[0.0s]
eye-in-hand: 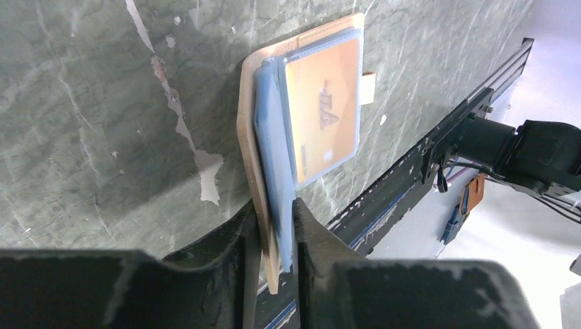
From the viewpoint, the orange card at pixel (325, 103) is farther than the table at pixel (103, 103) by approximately 3.0 inches.
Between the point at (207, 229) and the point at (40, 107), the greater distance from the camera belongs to the point at (207, 229).
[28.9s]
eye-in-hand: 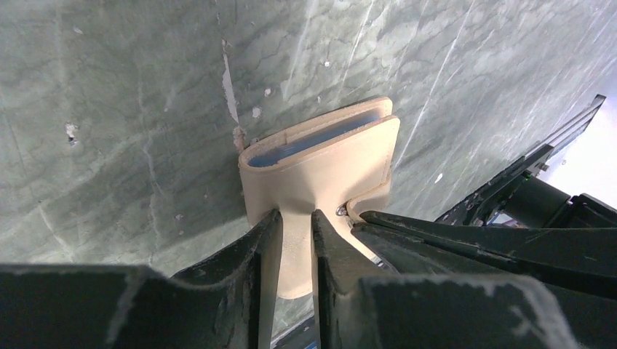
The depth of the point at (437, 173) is 10.5 inches.
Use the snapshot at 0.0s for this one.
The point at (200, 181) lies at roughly 6.3 inches from the camera.
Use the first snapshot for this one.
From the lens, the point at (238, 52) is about 5.7 inches away.
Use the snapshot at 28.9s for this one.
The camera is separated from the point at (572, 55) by 12.3 inches.
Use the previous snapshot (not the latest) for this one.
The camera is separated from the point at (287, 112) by 6.6 inches.
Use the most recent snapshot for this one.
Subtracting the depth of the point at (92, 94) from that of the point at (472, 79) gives 5.0 inches.
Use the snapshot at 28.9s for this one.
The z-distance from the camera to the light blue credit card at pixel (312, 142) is 5.6 inches.
